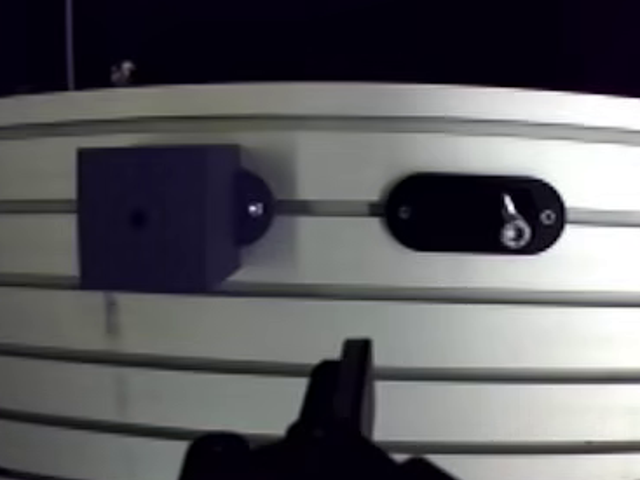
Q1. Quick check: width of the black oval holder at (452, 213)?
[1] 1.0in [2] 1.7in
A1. [2] 1.7in

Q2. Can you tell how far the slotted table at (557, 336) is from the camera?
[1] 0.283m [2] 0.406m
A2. [2] 0.406m

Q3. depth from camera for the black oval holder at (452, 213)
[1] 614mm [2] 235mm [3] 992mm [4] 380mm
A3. [4] 380mm

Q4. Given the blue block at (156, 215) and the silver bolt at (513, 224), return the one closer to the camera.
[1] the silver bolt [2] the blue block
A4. [2] the blue block

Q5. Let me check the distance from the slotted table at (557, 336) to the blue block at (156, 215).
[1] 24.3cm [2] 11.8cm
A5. [1] 24.3cm

